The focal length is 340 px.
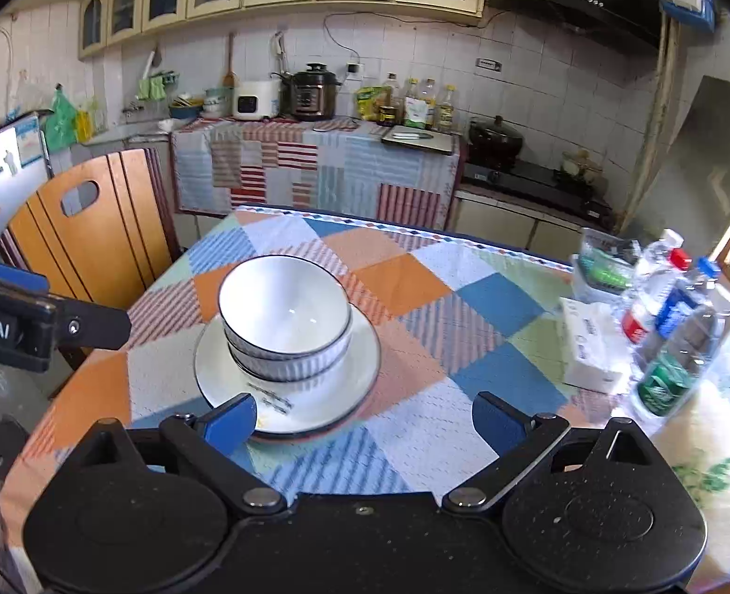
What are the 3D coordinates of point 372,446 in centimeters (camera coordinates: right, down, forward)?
(0.8, 15.0, 33.0)

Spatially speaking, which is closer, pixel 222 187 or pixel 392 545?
pixel 392 545

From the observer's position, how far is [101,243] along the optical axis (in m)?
0.550

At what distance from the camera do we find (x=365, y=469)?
309 mm

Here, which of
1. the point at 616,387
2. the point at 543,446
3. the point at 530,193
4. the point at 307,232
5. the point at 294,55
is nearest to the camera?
the point at 543,446

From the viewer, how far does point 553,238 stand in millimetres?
1305

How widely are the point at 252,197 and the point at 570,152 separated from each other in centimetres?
156.8

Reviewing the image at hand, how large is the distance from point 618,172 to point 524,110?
538 millimetres

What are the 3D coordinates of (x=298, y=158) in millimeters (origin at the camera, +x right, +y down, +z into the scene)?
(-275, -580, 1365)

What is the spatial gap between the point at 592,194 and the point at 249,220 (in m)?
1.434

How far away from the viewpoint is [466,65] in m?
1.327

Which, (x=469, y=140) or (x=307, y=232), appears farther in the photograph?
(x=469, y=140)

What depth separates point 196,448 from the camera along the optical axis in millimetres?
65

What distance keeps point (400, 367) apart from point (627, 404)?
0.999ft

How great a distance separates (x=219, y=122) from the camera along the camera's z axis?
4.781ft

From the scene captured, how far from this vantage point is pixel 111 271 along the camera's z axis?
585 millimetres

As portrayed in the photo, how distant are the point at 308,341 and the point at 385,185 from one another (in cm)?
117.7

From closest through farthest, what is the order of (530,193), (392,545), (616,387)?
(392,545)
(616,387)
(530,193)

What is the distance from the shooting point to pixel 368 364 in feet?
1.167

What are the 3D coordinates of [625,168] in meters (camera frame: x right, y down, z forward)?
(1.189, -0.612, 1.195)

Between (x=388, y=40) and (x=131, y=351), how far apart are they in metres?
1.654

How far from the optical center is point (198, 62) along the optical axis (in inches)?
59.47

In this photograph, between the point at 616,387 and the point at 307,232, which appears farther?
the point at 307,232
